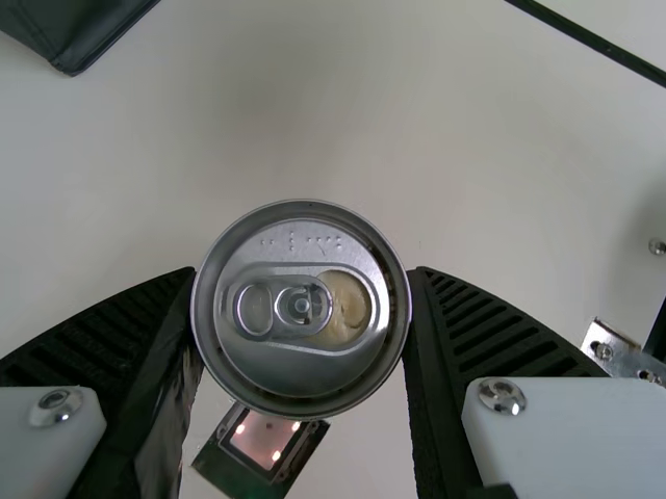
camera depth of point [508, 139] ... 324 millimetres
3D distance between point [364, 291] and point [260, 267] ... 28 millimetres
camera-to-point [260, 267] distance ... 106 millimetres
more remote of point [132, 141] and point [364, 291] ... point [132, 141]
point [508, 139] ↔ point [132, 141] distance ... 291 millimetres
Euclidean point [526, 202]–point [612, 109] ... 121 millimetres
